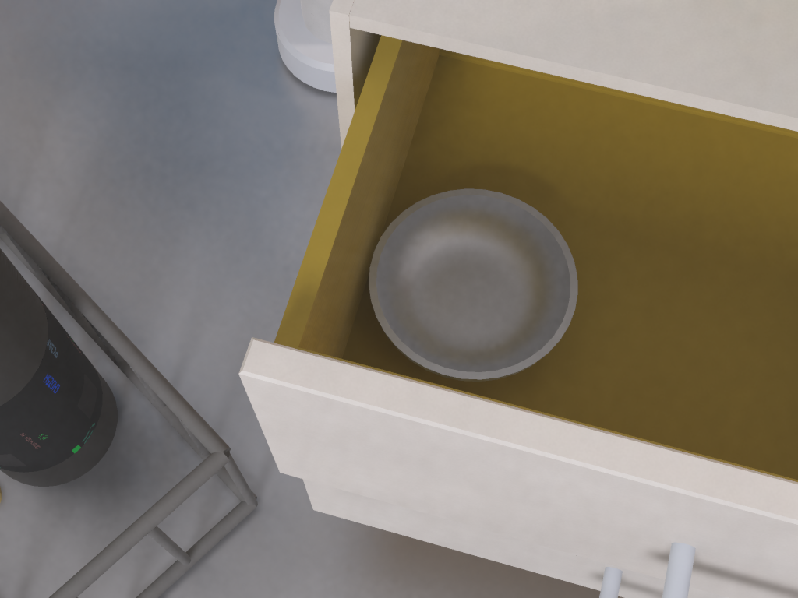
> In this picture, how far from the camera is the bowl at x=473, y=284 (mm)?
444
> What is the distance between the camera and the spot at x=263, y=381 (mm)?
306
> What's the straight distance from the bowl at x=473, y=284 over to the spot at x=749, y=317 (mm)?
118
> Can you tell me which is farther away, the spot at x=225, y=284 or the spot at x=408, y=111?
spot at x=225, y=284
> Which of these is closer to the viewer: the spot at x=749, y=317 or the spot at x=335, y=363?
spot at x=335, y=363
> What's the distance to the spot at x=617, y=413 from the camera position (mm)?
426
> At what distance from the camera does the spot at x=491, y=68 appear (mm)?
492
